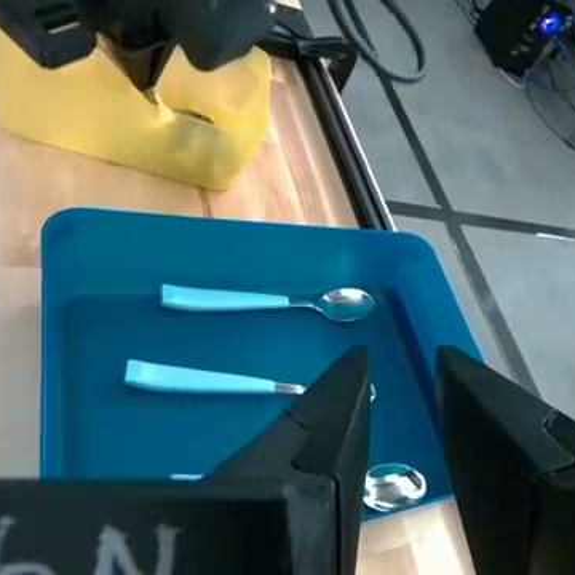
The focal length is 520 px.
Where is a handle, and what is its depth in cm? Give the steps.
Position in the image: (181, 297)
Opposite edges: (162, 296), (286, 307)
Size in pixels = √((286 − 162)² + (307 − 296)²) = 124 px
True size ≈ 8.5 cm
Depth = focal length × true size ÷ size in pixels = 520 × 8.5 ÷ 124 = 35.6 cm
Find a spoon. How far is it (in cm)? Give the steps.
Position in the image: (344, 304)
Opposite edges: (161, 301), (372, 305)
Size in pixels = √((372 − 161)² + (305 − 301)²) = 211 px
True size ≈ 15.1 cm
Depth = focal length × true size ÷ size in pixels = 520 × 15.1 ÷ 211 = 37.2 cm
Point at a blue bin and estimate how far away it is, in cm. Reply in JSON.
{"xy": [123, 432], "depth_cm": 28.4}
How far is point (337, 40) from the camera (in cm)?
57.9
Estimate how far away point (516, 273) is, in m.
2.051
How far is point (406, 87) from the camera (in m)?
2.583
